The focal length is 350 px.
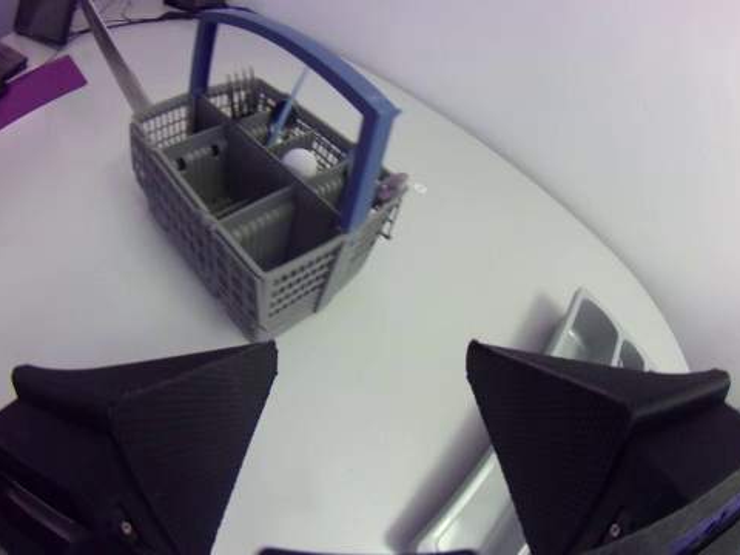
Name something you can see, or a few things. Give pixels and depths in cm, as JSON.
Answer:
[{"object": "organizer", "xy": [586, 330], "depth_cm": 39.6}, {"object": "basket", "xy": [244, 191], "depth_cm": 29.7}]

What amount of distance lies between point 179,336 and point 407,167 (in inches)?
15.36

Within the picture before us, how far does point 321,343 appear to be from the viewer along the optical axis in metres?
0.31

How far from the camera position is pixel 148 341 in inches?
10.04

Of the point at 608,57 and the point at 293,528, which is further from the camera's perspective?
the point at 608,57

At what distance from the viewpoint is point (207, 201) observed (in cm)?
30.6

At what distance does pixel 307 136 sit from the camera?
0.30 m

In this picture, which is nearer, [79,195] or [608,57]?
[79,195]

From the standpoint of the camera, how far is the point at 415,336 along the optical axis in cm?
34.3

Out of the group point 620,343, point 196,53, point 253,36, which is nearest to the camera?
point 196,53

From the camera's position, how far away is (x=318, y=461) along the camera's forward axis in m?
0.25

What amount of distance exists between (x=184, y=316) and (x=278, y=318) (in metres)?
0.10

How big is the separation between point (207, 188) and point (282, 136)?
0.09m

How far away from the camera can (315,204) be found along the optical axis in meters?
0.24

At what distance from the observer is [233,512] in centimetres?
20.4

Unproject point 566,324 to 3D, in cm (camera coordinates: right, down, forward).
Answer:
(21.4, 5.4, 33.8)

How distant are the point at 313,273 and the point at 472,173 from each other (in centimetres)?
41.8

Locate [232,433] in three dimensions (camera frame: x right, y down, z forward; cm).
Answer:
(-3.6, 4.1, 8.0)
